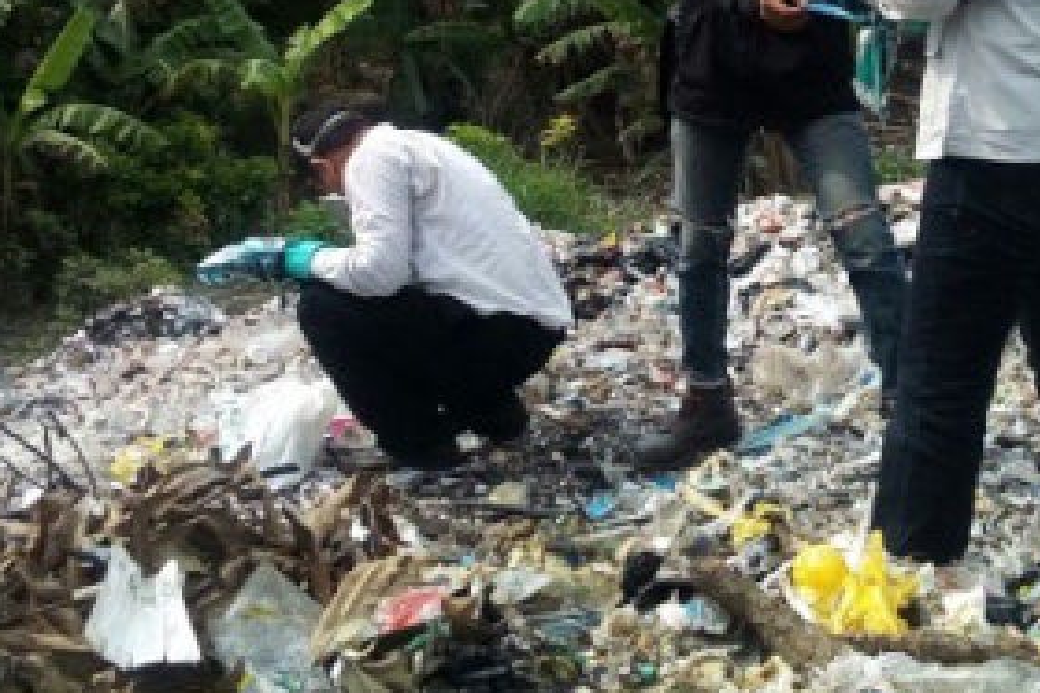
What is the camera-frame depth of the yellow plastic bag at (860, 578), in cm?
322.5
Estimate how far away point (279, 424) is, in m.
4.430
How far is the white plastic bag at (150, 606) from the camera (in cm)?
258.6
